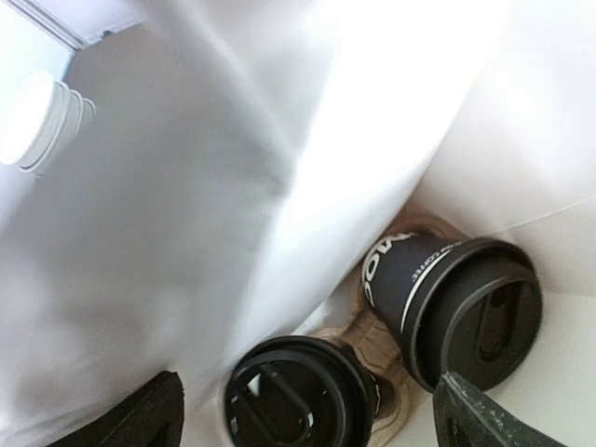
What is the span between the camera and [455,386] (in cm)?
8.3

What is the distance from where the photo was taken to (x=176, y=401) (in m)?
0.095

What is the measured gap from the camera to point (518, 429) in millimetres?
54

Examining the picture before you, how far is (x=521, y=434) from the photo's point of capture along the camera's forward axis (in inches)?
2.04

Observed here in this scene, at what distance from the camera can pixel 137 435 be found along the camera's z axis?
0.218 feet
